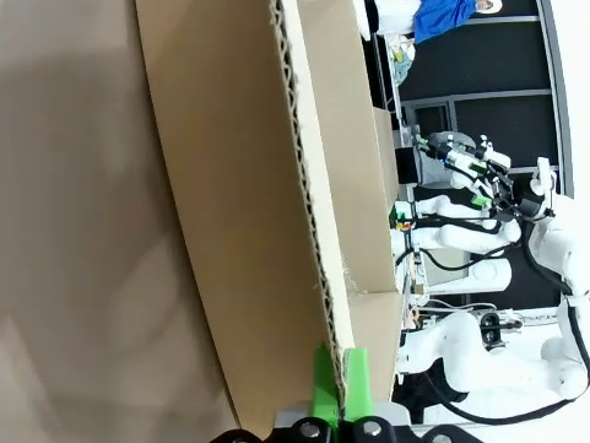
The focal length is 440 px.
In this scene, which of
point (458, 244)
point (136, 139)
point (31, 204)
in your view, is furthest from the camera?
point (458, 244)

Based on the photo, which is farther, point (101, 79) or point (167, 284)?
point (167, 284)

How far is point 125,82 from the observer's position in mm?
213

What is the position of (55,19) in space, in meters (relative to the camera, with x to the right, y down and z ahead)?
(-0.114, -0.097, 0.175)

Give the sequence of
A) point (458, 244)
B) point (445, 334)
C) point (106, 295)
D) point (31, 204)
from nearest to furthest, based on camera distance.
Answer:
point (31, 204)
point (106, 295)
point (445, 334)
point (458, 244)

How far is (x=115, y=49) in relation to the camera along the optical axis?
0.206 m

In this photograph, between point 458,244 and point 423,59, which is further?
point 423,59

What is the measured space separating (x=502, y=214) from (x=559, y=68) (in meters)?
4.181

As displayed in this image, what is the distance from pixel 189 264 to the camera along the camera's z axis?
0.253m

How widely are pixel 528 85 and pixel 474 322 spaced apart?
415.2cm

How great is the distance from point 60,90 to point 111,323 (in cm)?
10.8

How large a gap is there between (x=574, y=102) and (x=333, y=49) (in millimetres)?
4712

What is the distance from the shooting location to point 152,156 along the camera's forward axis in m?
0.232

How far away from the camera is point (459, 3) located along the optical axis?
2.847 metres

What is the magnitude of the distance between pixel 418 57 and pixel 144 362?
16.431ft

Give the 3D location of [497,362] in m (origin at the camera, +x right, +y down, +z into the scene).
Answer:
(0.537, 0.370, 1.057)

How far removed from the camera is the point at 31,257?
0.149 meters

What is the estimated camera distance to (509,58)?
425.3 cm

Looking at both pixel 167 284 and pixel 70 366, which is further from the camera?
pixel 167 284

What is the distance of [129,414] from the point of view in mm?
185

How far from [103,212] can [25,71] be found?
74mm

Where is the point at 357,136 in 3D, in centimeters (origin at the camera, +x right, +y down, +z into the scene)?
(6.9, -9.5, 48.8)

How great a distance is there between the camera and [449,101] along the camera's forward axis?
4608mm
